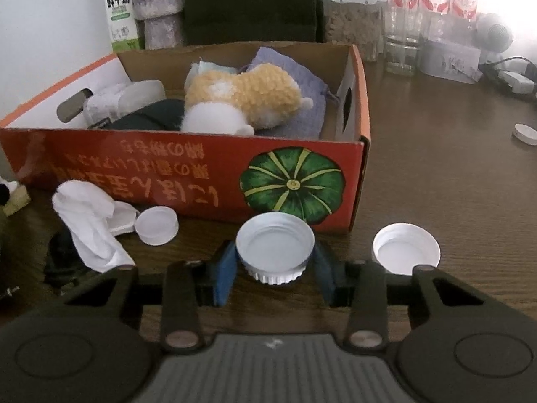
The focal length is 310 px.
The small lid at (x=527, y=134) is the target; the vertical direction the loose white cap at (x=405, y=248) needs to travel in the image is up.
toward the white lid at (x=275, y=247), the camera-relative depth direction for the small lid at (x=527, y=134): closer
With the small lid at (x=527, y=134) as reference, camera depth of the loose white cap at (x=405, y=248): closer.
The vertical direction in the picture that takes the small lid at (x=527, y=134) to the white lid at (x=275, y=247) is down.
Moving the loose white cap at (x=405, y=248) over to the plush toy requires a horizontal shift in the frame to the left.
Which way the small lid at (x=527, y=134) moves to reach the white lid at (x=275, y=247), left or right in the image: left.
